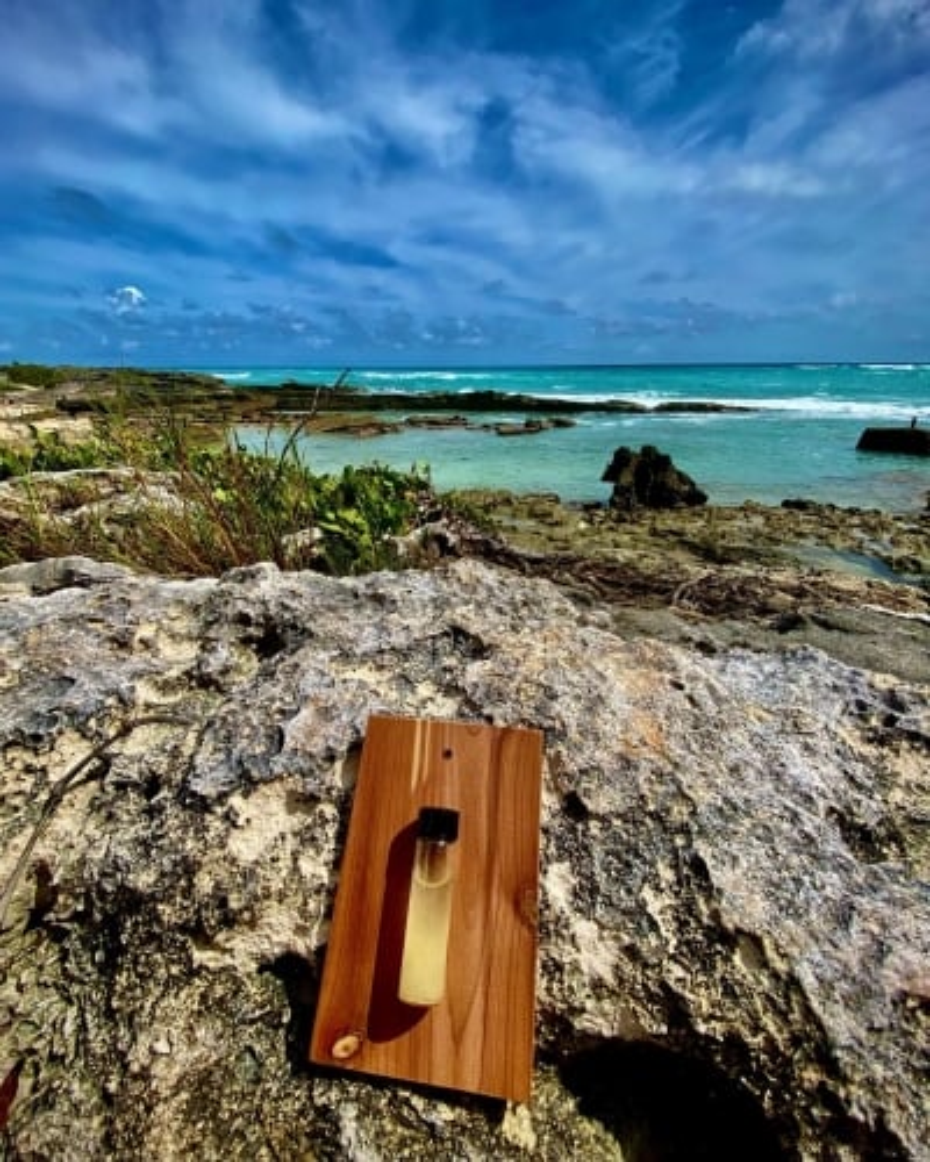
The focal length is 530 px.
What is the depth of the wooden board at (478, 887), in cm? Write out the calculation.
Edges: (476, 722), (418, 1084)
Actual size ≈ 18.5 cm
Size in the image = √((476 - 418)² + (1084 - 722)²) = 367 px
Distance = focal length · actual size / size in the image = 530 · 18.5 / 367 = 26.7 cm
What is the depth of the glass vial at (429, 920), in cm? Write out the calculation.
Edges: (439, 808), (419, 1008)
Actual size ≈ 9.6 cm
Size in the image = √((439 - 419)² + (1008 - 808)²) = 201 px
Distance = focal length · actual size / size in the image = 530 · 9.6 / 201 = 25.3 cm
